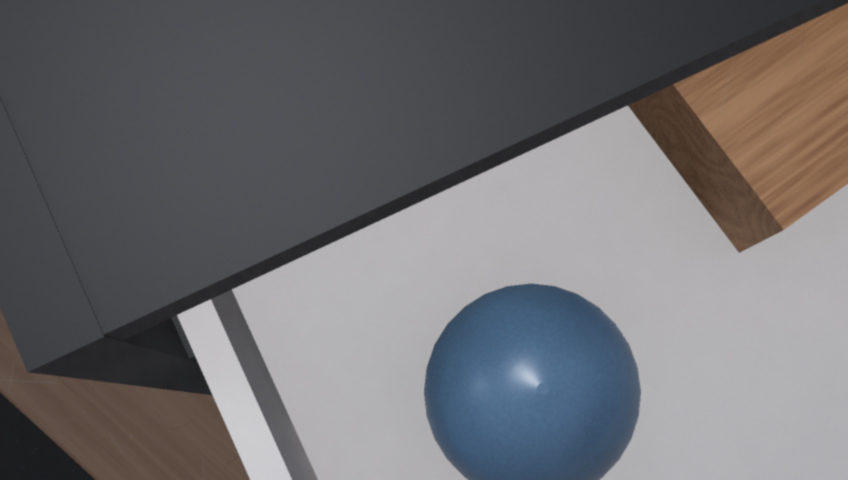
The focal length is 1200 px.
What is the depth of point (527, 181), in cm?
32.3
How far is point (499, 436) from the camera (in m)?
0.265
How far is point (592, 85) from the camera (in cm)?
23.8
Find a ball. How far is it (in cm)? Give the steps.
Location: (532, 387)
Endpoints: (425, 381), (639, 381)
Size in pixels = 639 - 425 = 214 px
True size ≈ 5.0 cm
Distance from the camera = focal length · true size / size in pixels = 1200 · 5.0 / 214 = 28.0 cm
